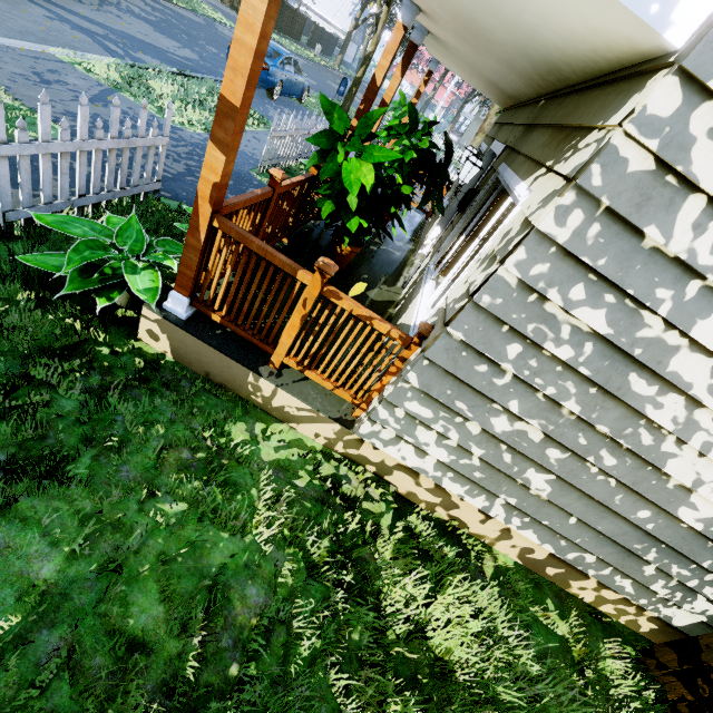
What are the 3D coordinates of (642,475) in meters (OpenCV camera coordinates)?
(2.03, 0.84, 2.53)

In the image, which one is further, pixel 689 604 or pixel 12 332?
pixel 689 604

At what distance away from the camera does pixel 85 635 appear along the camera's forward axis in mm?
1753

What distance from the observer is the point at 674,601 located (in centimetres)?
315

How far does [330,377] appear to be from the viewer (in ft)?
11.0

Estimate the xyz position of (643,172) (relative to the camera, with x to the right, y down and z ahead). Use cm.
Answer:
(132, -85, 164)

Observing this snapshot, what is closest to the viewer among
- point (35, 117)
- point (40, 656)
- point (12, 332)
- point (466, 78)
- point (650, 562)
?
point (40, 656)

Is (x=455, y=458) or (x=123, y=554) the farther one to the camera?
(x=455, y=458)

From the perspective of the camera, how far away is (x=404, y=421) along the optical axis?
9.21 feet

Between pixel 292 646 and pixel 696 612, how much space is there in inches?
142

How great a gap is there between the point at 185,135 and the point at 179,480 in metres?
6.90

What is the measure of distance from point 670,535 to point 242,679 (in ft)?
10.4

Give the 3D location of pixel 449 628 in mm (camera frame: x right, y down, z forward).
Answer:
(690, 2021, 2645)

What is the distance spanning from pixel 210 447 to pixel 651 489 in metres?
3.26

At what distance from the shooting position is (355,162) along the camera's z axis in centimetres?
350

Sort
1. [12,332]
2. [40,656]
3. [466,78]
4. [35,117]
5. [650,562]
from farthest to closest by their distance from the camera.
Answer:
1. [466,78]
2. [35,117]
3. [650,562]
4. [12,332]
5. [40,656]

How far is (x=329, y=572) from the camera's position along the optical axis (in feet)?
7.89

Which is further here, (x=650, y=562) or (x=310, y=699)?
(x=650, y=562)

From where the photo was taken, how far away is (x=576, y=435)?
8.14ft

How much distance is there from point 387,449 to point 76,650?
2.16 m

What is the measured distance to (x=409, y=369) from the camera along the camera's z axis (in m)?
2.55

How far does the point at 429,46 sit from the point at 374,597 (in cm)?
825

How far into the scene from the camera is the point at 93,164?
3.62 metres
